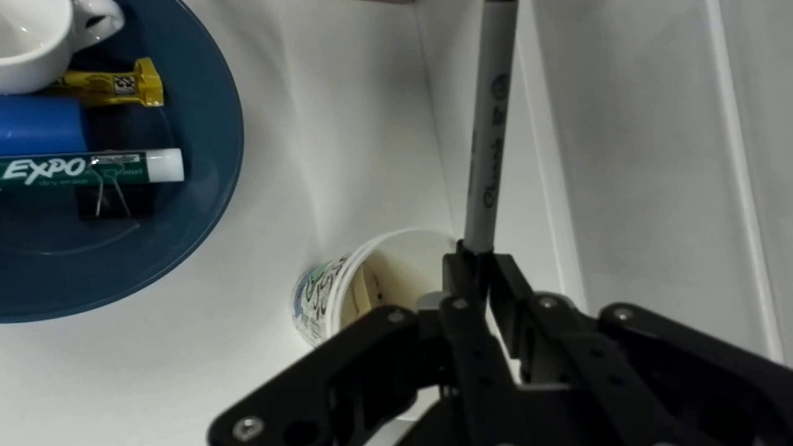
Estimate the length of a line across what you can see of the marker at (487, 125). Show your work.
Actual span ~ 1.1 cm
Opposite edges: (473, 125), (506, 127)
Apparent span = sqrt((506 - 473)**2 + (127 - 125)**2) = 33 px
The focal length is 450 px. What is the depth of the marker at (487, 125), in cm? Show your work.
Depth = focal length * actual span / apparent span = 450 * 1.1 / 33 = 15.0 cm
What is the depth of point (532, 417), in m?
0.084
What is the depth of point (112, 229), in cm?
24.8
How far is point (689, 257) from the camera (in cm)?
24.1
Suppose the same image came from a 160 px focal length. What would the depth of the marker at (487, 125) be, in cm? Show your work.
Depth = focal length * actual span / apparent span = 160 * 1.1 / 33 = 5.3 cm
